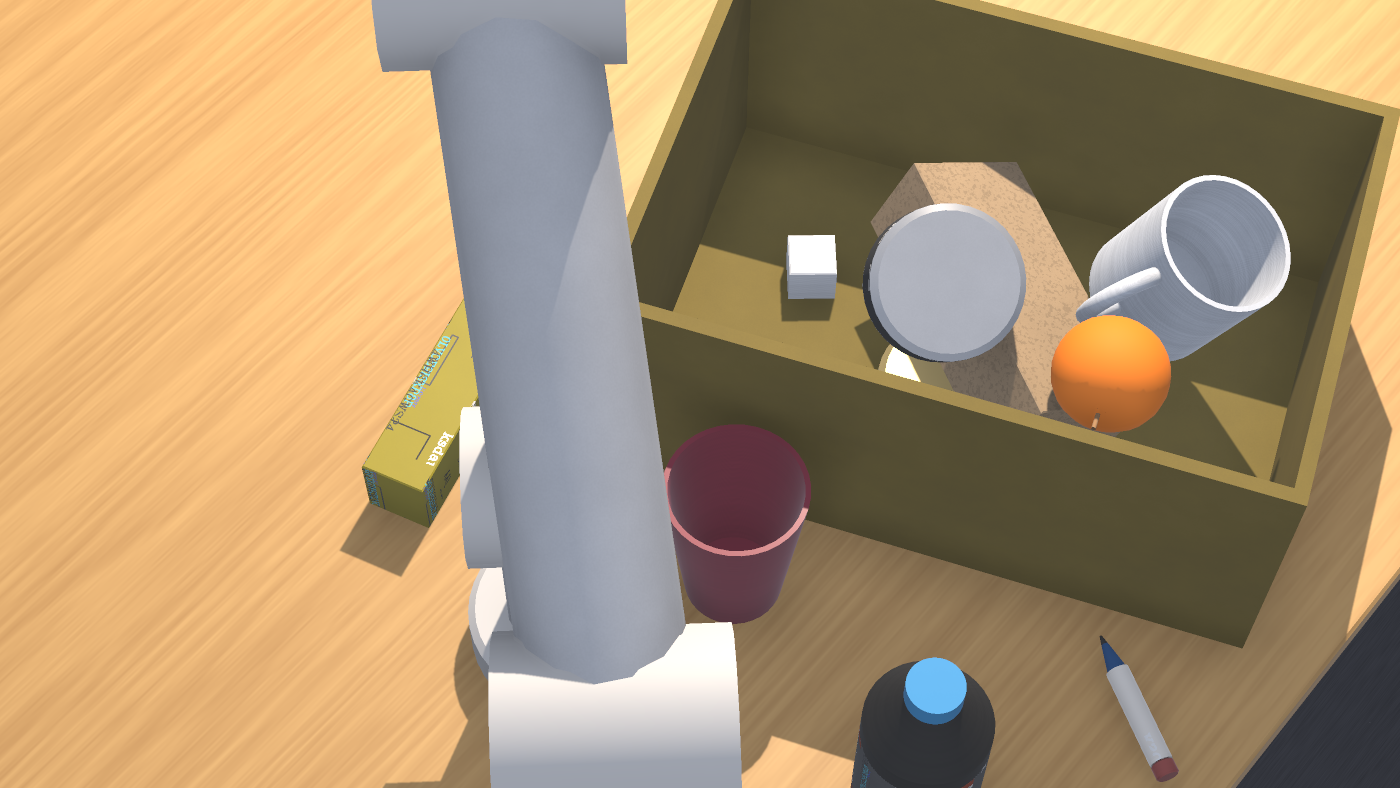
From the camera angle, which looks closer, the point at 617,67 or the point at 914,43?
the point at 914,43

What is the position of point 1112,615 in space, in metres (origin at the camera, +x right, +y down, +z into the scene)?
(0.232, 0.124, 1.423)

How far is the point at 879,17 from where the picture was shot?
145.8 centimetres

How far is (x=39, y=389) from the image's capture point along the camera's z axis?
58.82 inches

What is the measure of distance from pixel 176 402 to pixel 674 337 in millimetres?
338

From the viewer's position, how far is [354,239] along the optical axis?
1549 mm

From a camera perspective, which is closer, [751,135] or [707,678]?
[707,678]

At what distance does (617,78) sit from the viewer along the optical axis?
161.2cm

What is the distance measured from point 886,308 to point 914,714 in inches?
9.05

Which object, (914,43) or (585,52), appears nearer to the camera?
(585,52)

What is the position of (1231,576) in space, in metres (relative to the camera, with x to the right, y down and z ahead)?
(0.283, 0.097, 1.350)

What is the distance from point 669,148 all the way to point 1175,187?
12.75 inches

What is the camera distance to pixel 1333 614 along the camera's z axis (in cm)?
142.4

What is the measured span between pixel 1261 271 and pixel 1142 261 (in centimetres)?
7.6

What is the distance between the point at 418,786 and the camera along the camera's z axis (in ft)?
4.493

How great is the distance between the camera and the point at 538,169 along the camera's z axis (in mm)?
879

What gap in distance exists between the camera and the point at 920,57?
1476 mm
